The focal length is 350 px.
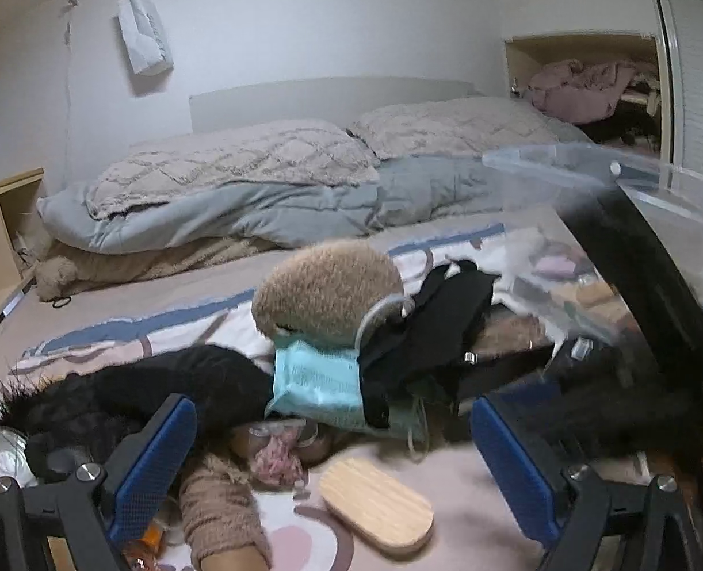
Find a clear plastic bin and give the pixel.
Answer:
(622, 180)

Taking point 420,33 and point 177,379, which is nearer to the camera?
point 177,379

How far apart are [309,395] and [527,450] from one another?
204 millimetres

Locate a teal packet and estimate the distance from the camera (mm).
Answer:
(317, 382), 276 mm

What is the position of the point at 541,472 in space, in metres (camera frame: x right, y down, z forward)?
(0.047, 0.045, 0.068)

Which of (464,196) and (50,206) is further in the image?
(464,196)

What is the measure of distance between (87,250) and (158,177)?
8.73 inches

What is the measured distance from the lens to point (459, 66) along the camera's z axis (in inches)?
49.68

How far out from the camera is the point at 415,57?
1.179 m

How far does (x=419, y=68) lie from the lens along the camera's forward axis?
3.943ft

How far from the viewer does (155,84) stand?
2.851 feet

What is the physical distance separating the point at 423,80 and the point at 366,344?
1.284 metres

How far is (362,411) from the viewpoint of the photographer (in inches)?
10.43

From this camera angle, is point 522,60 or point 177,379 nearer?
point 177,379

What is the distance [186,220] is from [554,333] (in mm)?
665

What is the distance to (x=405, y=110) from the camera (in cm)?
96.9

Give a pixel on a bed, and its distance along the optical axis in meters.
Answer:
[277, 204], 0.721 meters

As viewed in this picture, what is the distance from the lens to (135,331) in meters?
0.435

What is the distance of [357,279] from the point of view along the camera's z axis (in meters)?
0.325

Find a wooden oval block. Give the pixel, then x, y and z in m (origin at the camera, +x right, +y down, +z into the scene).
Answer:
(376, 505), at (0.019, 0.149, 0.206)

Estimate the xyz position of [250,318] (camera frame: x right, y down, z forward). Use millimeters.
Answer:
(-128, 42, 437)
